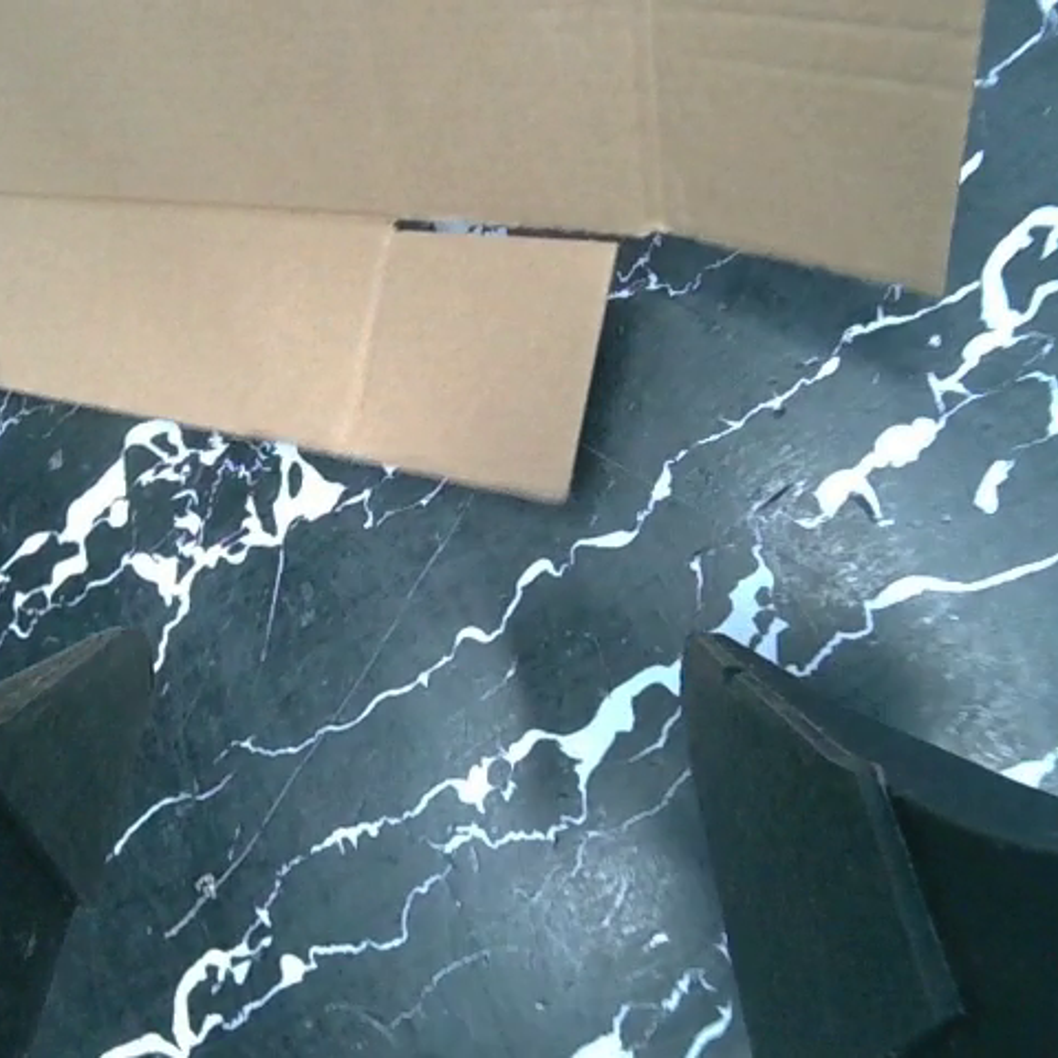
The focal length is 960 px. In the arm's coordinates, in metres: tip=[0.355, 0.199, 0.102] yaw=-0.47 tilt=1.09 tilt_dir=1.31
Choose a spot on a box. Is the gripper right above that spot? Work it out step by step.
Box: at (62, 199)
Where the gripper would land: (552, 670)
Offset right in the image ≈ -0.144 m
Offset up in the image ≈ 0.144 m
Image right, in the arm's axes = (cos(yaw), sin(yaw)) = (cos(-0.47), sin(-0.47)) = (0.892, -0.453)
Image up, in the arm's axes = (-sin(yaw), cos(yaw)) = (0.453, 0.892)
Move = offset right · image right + offset up · image up = -0.144 · (0.892, -0.453) + 0.144 · (0.453, 0.892) = (-0.063, 0.194) m
Target = tip + move = (0.355, 0.199) + (-0.063, 0.194) = (0.292, 0.393) m
Length of the move = √((-0.063)² + 0.194²) = 0.204 m
Lined up (within 0.02 m)? 0.204 ≥ 0.02, so no
